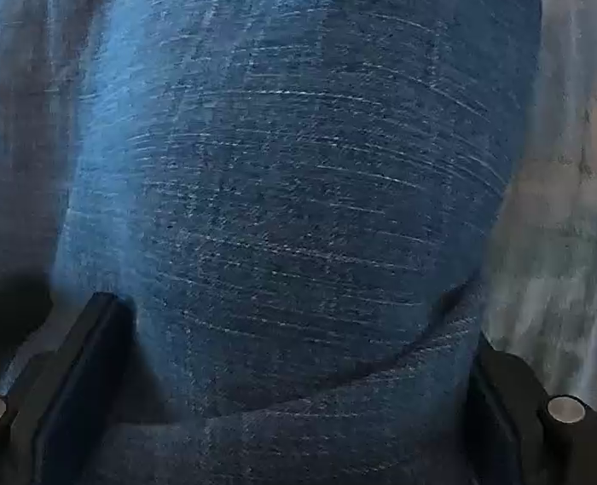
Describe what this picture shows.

A close-up of blue, denim-like fabric fills most of the view, with dark gripper fingers at the lower left and lower right and a blurry background at the sides.

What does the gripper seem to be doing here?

It seems to be handling a piece of fabric, perhaps to move or fold it.

Camera-to-spot at pixel column 420, row 44 range?

about 82 mm

Looking at this photo, would you say the spot at pixel column 545, row 204 is nearer to the camera than the spot at pixel column 278, row 245? (yes/no)

no

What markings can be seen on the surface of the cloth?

It has thin, pale, slightly curved streaks running across it.

Depth estimate for the garment at column 289, row 93, please.

about 83 mm

